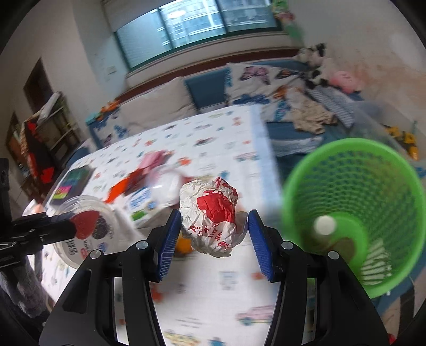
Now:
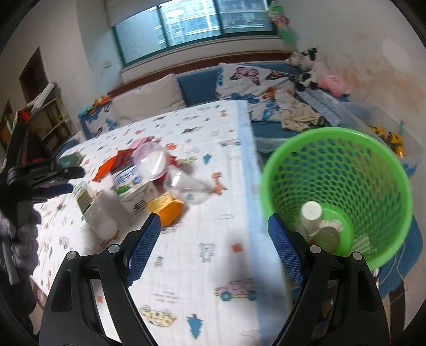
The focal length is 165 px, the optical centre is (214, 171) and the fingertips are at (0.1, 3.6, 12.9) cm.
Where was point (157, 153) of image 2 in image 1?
[171, 176]
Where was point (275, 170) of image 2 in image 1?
[296, 187]
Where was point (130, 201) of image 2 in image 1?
[146, 227]
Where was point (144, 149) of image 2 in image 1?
[156, 172]
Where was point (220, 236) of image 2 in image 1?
[240, 263]
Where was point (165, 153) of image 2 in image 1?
[179, 176]
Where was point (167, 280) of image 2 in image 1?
[190, 307]
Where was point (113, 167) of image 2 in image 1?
[125, 188]
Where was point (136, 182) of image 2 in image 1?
[151, 207]
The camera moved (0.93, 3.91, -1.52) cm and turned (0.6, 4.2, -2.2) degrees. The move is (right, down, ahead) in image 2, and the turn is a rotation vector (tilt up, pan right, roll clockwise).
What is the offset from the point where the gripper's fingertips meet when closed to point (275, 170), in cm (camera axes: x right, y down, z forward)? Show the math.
Same point in image 1: (296, 187)
Lens distortion: too large to triangulate
Depth: about 26.1 cm
Right of the camera: about 10.1 cm
Down from the camera: about -0.3 cm
From the fingertips = (right, down, depth) - fingertips = (10.1, -0.3, 26.1) - (0.1, 3.6, 12.9) = (10.0, -3.9, 13.2) cm
Between the fingers? no
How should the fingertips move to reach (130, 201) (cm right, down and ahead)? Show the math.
Same point in image 1: (146, 227)
Lens distortion: too large to triangulate
Depth: about 24.3 cm
Right of the camera: about -13.8 cm
Down from the camera: about 4.8 cm
From the fingertips = (right, down, depth) - fingertips = (-13.8, 4.8, 24.3) - (0.1, 3.6, 12.9) = (-13.9, 1.2, 11.4) cm
Between the fingers? no
